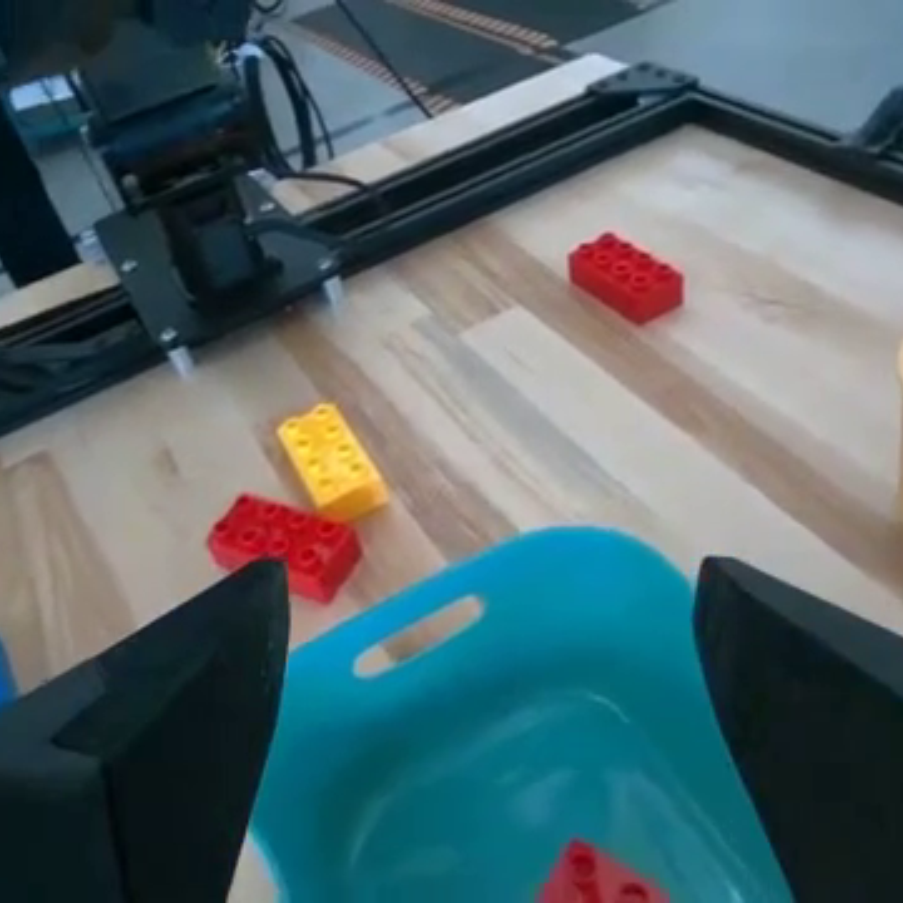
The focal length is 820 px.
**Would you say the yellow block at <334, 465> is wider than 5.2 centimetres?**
no

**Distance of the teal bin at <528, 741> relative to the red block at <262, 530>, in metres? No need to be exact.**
0.15

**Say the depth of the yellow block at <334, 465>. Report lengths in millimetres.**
388

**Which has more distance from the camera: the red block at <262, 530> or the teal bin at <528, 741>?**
red block

